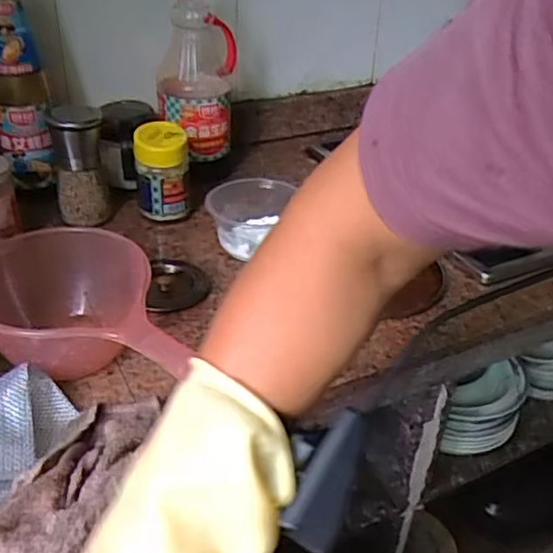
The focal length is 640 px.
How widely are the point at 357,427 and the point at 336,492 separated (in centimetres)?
3.4

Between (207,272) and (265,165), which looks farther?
(265,165)

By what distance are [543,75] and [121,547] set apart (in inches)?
10.72

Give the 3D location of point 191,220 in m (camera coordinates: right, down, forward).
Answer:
(-0.108, -0.071, 0.816)

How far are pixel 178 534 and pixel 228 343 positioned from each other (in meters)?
0.091

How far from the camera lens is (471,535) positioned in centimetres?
125.6

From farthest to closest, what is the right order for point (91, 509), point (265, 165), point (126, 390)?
point (265, 165)
point (126, 390)
point (91, 509)

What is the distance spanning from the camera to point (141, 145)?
75.0 centimetres

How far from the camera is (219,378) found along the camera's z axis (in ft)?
1.043

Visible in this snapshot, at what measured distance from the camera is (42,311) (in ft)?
2.072

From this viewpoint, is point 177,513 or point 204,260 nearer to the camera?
point 177,513

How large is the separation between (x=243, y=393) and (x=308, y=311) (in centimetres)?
5.1

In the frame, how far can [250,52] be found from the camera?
1.117 metres

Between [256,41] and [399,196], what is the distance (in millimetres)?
921

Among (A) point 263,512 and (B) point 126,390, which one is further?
(B) point 126,390

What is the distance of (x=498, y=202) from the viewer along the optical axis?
240mm

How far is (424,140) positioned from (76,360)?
1.253 ft

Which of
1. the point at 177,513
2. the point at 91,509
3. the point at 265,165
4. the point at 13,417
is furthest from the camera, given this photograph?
the point at 265,165

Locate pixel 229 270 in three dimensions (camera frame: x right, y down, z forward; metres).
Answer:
(-0.054, -0.007, 0.732)

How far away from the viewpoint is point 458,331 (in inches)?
25.89

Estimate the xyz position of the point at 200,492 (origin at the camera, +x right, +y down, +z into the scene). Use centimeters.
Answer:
(-3.5, 10.0, 30.0)

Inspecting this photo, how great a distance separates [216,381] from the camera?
1.041 feet

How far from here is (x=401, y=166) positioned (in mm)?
263
